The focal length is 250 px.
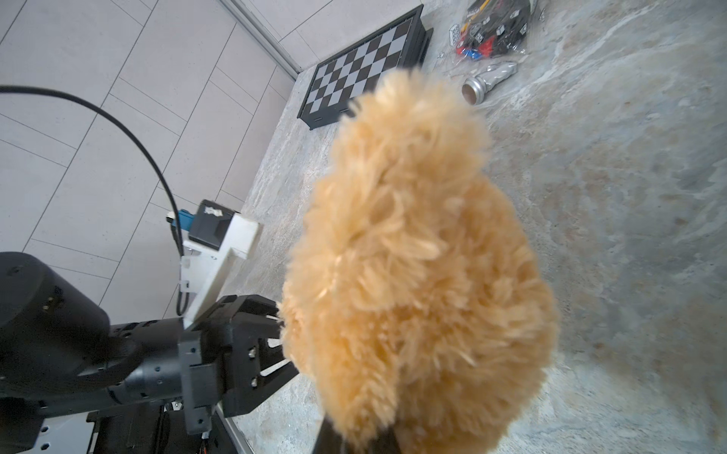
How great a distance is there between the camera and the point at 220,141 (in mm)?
660

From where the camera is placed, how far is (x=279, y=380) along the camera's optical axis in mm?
213

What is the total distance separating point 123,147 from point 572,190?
75.7 centimetres

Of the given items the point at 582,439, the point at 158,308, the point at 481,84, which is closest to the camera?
the point at 582,439

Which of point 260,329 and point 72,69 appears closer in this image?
point 260,329

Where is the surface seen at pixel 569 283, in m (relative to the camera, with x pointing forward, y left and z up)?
(0.196, -0.169, -0.028)

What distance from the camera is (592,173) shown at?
21.0 cm

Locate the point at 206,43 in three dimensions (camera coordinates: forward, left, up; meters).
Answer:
(0.608, 0.342, 0.448)

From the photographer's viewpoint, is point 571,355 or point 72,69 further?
point 72,69

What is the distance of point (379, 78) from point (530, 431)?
1.377ft

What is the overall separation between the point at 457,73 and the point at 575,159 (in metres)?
0.191

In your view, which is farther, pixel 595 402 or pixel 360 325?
pixel 595 402

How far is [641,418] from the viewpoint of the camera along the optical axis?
0.507 ft

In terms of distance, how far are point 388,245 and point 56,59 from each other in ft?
2.459

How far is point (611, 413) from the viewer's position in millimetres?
162

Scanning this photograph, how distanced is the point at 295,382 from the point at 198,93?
648mm

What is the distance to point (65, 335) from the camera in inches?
6.54

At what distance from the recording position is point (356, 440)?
0.064 m

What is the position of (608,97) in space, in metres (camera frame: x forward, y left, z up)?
(0.221, -0.223, 0.120)

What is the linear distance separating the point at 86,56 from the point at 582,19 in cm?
78.3

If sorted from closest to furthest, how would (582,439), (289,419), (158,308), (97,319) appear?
1. (582,439)
2. (97,319)
3. (289,419)
4. (158,308)

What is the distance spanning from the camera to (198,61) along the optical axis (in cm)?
60.5

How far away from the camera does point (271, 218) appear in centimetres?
53.4
